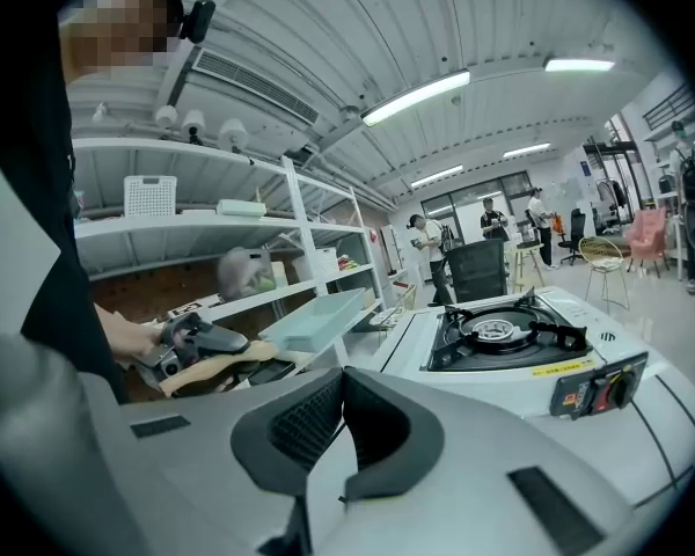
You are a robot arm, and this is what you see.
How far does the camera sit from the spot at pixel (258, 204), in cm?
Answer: 82.7
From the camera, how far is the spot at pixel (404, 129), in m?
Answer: 2.103
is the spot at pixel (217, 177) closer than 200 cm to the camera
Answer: Yes
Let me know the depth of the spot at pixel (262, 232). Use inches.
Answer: 40.2
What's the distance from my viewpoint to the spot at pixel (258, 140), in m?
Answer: 1.351
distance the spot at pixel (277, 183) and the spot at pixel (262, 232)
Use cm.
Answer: 50.9
